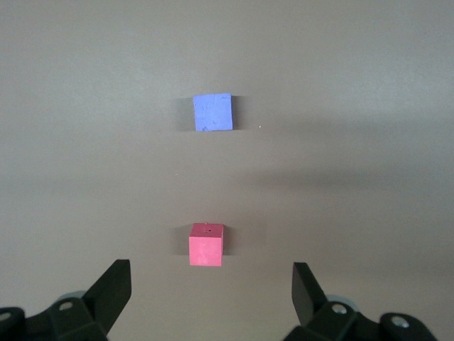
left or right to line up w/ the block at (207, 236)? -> Left
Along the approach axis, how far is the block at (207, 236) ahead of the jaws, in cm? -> Approx. 33.8 centimetres
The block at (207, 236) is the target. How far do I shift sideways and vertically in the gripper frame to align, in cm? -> 3.0 centimetres left, 8.3 centimetres down
